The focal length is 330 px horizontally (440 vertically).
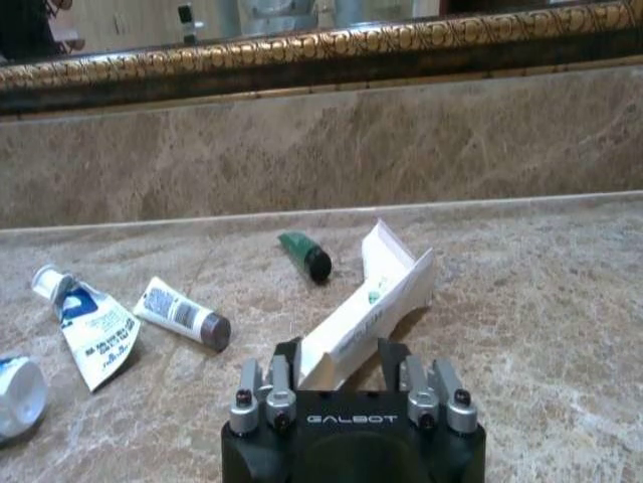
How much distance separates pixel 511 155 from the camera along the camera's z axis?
43.8 centimetres

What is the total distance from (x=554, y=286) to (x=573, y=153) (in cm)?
21.2

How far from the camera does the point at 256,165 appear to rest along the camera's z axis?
46.4 centimetres

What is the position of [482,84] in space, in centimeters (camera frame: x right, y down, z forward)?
(20.3, -15.9, 41.7)

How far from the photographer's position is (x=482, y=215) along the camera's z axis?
420mm

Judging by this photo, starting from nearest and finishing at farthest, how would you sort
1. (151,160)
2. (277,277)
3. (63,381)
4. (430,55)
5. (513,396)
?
(513,396)
(63,381)
(277,277)
(430,55)
(151,160)

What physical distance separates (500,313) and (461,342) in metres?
0.050

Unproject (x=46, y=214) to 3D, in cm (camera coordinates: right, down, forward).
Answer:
(-43.2, -4.0, 50.4)

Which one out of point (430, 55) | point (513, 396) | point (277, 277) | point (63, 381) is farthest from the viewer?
point (430, 55)

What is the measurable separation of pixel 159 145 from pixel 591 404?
1.688 feet

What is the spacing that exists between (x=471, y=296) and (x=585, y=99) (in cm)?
28.6

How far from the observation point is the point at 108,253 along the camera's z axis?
16.92 inches

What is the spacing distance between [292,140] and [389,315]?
265mm

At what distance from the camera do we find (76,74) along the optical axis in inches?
17.10

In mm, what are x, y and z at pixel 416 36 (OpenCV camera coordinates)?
(112, -195, 398)

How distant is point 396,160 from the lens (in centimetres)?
45.0

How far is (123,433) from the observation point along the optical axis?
218 millimetres

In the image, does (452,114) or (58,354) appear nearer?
(58,354)

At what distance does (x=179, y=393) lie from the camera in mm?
241

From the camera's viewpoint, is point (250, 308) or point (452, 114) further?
point (452, 114)

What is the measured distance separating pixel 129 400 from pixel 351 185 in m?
0.326

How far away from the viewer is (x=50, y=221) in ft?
1.665

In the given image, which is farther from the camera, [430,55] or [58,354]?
[430,55]
